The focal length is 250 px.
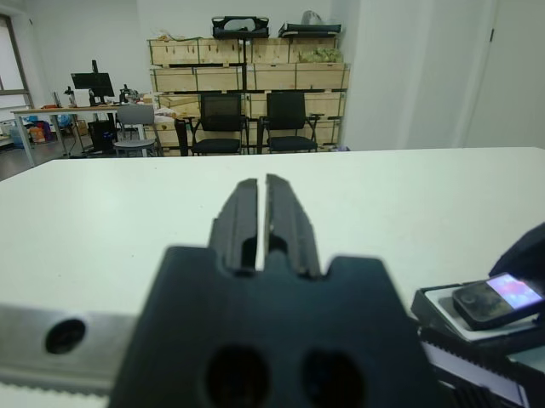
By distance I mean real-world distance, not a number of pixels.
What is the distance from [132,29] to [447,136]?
4.09 metres

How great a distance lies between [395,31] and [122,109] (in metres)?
2.92

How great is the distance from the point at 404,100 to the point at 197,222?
2.98 meters

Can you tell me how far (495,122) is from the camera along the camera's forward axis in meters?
2.15

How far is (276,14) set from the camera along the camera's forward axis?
9.589 feet

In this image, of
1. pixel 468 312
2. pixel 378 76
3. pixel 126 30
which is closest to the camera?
pixel 468 312

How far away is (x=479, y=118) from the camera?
2.31 m

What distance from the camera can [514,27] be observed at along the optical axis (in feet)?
6.15

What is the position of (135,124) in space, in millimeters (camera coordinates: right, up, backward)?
(-1400, 918, -2833)

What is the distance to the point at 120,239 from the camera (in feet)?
1.05

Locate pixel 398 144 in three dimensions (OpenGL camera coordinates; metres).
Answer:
(1.534, 0.685, -2.783)

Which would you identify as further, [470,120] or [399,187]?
[470,120]

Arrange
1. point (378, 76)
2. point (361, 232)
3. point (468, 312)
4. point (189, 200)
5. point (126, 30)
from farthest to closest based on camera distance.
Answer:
point (126, 30), point (378, 76), point (189, 200), point (361, 232), point (468, 312)

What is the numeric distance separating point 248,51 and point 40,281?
3166 millimetres

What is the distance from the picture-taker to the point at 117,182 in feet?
1.64

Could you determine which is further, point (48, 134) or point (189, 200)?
point (48, 134)

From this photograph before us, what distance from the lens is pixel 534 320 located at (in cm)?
16.0

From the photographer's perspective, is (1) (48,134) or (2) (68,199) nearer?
(2) (68,199)

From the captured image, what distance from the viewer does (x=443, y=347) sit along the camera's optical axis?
0.15 m

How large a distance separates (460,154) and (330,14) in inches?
123.95

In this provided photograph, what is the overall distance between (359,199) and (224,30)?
118.49 inches

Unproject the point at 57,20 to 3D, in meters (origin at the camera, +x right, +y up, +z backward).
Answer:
(-2.759, 2.527, -3.293)

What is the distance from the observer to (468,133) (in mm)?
2456
